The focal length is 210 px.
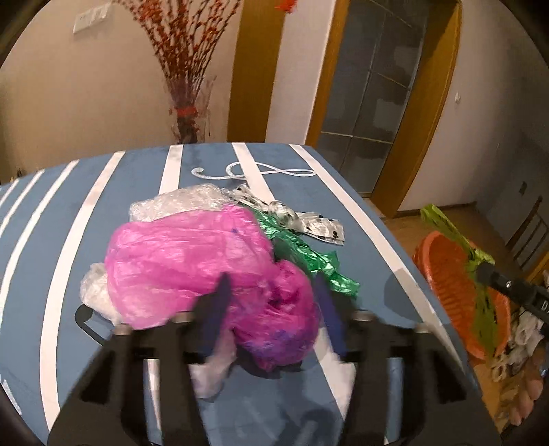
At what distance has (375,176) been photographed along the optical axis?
5.444ft

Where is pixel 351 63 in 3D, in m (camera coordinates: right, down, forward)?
(0.469, -0.957, 0.948)

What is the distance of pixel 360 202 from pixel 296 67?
681 millimetres

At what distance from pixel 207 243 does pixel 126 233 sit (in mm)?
56

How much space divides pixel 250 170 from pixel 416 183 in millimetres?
1699

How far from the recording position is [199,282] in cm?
10.3

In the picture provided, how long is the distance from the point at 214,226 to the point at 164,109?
2.528 feet

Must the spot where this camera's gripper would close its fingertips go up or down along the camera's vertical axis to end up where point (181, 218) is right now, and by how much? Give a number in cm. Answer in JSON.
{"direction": "up", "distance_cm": 3.8}

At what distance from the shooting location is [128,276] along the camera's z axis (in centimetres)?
9.7

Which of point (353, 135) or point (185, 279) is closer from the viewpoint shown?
point (185, 279)

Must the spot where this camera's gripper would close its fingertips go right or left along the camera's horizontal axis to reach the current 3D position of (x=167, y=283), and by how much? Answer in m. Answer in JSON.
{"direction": "left", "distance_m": 0.057}

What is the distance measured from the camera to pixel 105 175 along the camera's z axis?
276mm

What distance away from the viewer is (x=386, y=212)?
1650 mm

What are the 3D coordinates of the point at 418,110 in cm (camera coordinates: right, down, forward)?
(106.7, -82.9, 112.6)

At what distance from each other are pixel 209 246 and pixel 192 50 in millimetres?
465

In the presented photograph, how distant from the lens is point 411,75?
1.047 m

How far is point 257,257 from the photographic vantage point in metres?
0.116

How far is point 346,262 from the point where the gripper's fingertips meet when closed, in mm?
123

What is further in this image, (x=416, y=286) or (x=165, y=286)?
(x=416, y=286)

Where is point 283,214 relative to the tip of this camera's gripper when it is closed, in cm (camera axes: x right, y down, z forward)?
(1.1, -4.3, 10.5)

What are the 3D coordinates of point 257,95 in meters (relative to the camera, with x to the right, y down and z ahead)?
(-0.061, -0.486, 0.708)

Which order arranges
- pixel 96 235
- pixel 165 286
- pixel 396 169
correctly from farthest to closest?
1. pixel 396 169
2. pixel 96 235
3. pixel 165 286

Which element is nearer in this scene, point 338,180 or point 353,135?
point 338,180

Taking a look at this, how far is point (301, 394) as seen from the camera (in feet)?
0.381

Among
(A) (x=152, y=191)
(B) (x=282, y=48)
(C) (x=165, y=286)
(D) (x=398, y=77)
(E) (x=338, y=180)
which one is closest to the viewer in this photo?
(C) (x=165, y=286)

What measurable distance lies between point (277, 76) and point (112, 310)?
34.11 inches

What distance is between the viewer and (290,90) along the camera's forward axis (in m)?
0.739
